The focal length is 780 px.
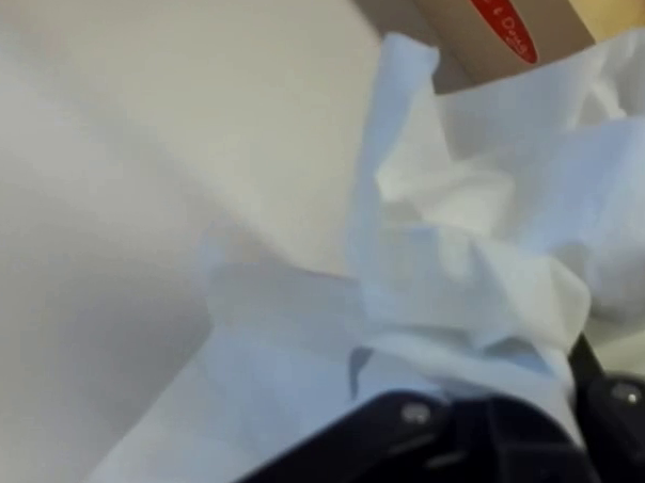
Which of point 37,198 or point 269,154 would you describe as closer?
point 37,198

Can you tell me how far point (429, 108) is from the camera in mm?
152

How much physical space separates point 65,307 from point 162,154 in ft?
0.178

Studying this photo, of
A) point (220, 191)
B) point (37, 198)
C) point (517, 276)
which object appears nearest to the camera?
point (517, 276)

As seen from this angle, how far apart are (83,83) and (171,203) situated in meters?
0.042

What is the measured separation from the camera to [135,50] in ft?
0.803

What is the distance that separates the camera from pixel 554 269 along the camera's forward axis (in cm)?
13.5

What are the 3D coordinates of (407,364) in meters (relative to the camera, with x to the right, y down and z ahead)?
(0.015, 0.022, 0.138)

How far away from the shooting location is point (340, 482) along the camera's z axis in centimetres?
10.2

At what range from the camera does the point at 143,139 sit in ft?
0.797

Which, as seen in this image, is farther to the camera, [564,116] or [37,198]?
[37,198]

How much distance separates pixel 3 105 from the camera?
0.227m

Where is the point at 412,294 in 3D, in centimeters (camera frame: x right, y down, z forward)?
(1.6, 1.0, 14.1)

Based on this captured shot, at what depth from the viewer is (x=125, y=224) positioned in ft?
0.778

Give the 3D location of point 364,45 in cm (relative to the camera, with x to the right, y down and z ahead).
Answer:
(1.5, -7.0, 28.1)

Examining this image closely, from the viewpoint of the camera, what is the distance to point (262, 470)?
106 millimetres

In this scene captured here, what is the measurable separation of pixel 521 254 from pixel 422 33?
0.568ft

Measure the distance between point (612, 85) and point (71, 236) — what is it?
0.153 metres

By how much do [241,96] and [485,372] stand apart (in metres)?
0.155

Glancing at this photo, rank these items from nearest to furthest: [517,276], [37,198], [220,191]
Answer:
1. [517,276]
2. [37,198]
3. [220,191]

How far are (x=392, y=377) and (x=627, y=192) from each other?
53mm

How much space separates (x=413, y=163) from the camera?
148mm

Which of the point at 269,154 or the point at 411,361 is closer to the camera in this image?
the point at 411,361
